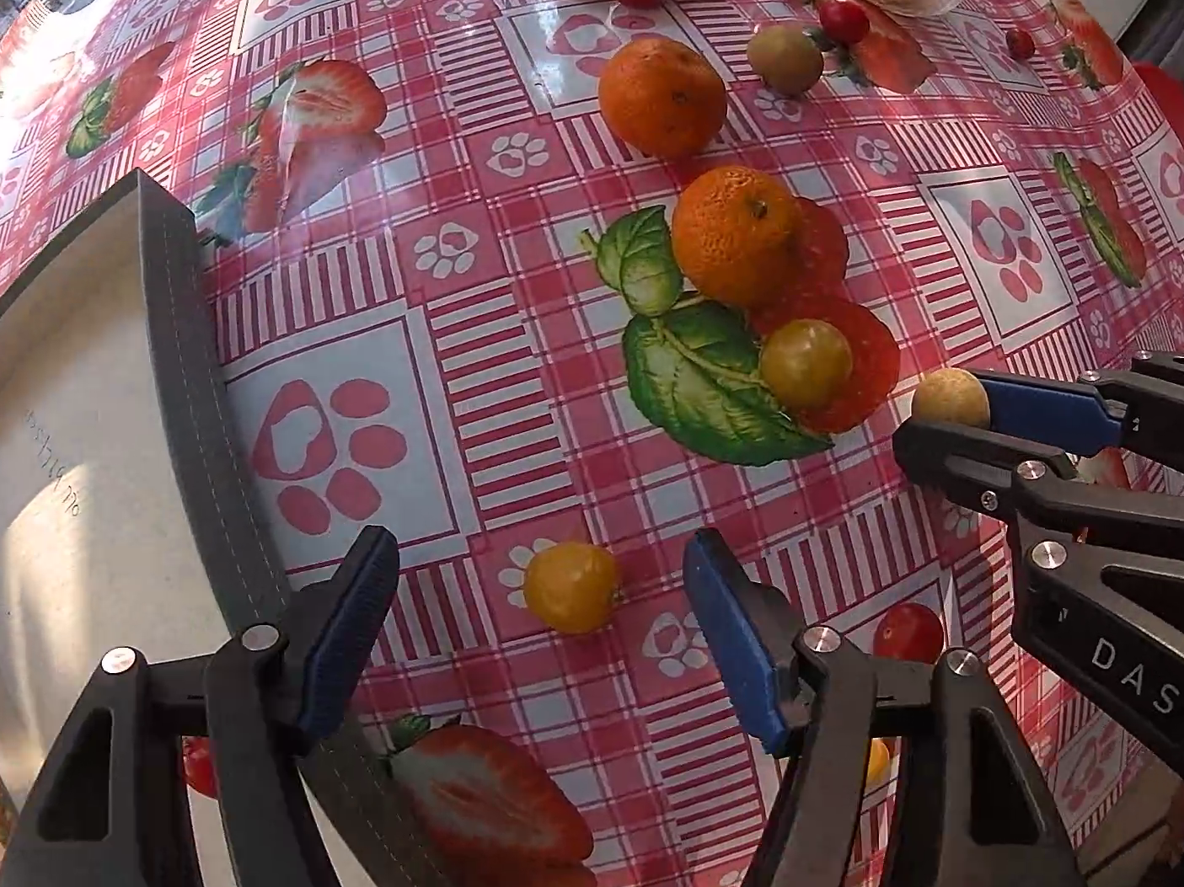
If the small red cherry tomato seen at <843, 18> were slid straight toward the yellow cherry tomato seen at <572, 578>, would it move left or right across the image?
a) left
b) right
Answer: a
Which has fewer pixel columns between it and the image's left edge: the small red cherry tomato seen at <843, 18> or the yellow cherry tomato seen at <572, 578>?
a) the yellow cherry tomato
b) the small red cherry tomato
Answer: a
